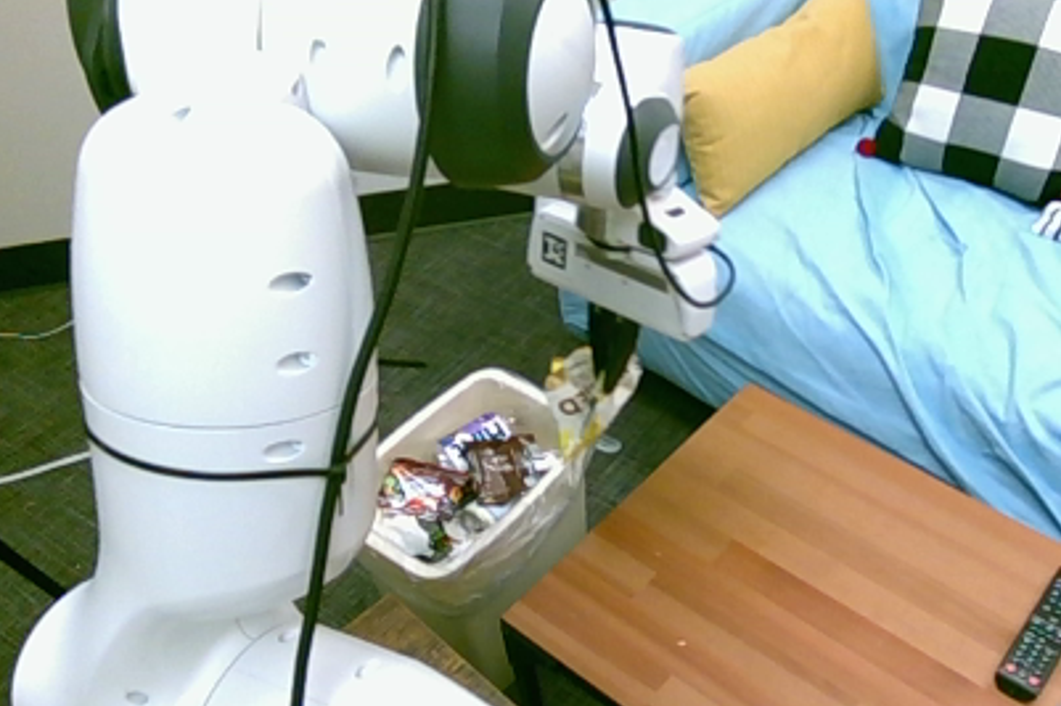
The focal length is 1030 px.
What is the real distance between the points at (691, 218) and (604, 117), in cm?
15.5
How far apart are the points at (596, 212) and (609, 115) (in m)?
0.139
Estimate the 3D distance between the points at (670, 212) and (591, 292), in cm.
12.4
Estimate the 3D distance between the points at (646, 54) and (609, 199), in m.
0.120
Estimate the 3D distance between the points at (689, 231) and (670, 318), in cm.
8.2
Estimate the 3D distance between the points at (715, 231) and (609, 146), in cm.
16.4
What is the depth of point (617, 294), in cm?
94.7
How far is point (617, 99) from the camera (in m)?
0.763
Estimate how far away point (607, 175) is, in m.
0.770
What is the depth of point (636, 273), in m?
0.927
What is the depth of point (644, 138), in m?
0.763
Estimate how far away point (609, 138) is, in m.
0.758
